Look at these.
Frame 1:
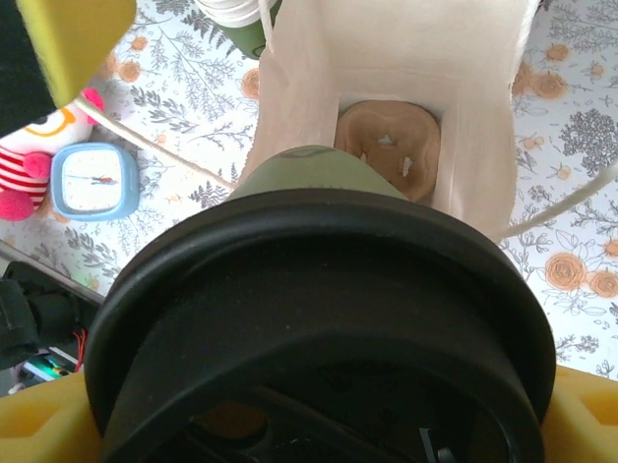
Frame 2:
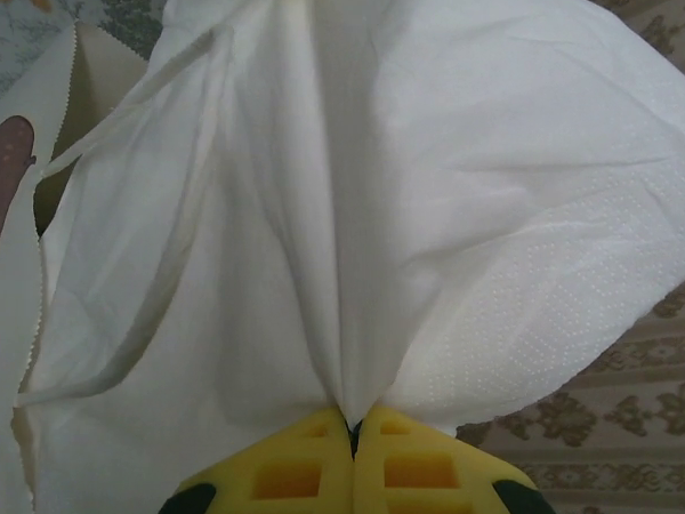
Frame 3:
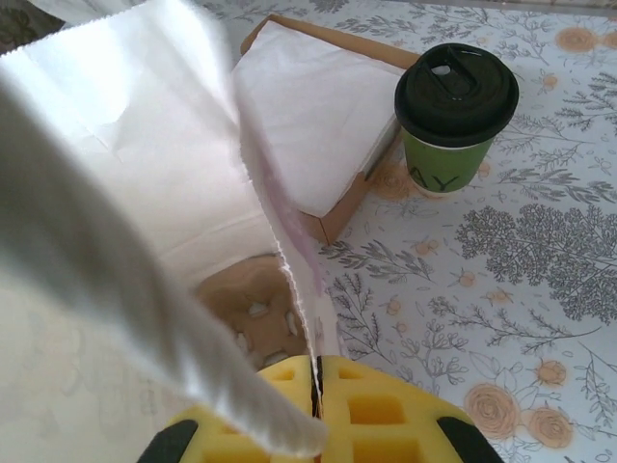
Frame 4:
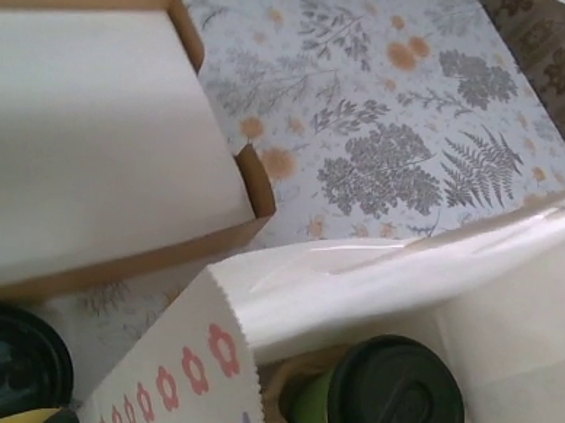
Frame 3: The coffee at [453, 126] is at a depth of 0.265 metres.
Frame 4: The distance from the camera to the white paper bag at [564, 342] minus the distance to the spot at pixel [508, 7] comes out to -0.558 metres.
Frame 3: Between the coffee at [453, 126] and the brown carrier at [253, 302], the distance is 0.202 metres.
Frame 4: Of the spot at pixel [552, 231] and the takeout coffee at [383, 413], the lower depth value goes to the spot at pixel [552, 231].
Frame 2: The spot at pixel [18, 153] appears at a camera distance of 0.163 metres.
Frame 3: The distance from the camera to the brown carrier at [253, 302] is 0.306 metres.
